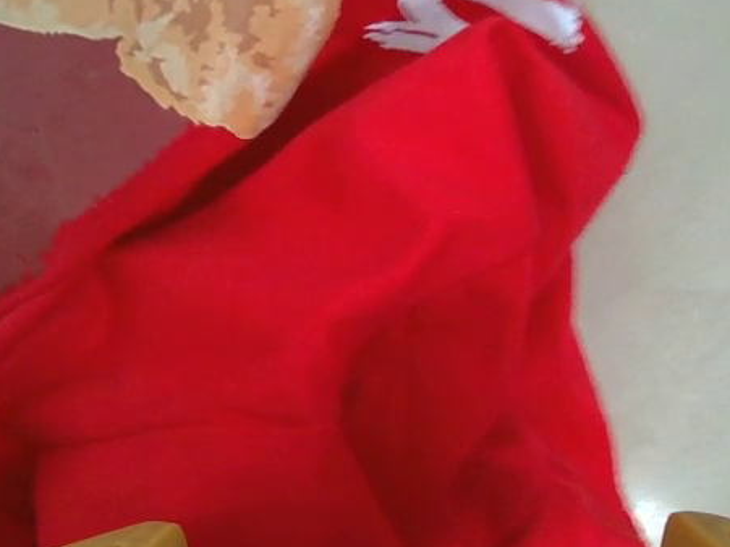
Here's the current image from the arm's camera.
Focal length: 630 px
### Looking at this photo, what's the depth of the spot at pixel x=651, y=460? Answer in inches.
7.5 in

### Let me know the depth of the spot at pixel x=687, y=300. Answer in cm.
20.5 cm

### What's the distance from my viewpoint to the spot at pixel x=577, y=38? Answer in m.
0.159 m

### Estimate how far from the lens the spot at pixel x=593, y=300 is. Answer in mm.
202 mm

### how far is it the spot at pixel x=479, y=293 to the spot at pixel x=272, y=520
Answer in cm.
5.7 cm

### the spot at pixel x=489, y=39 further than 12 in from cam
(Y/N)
N

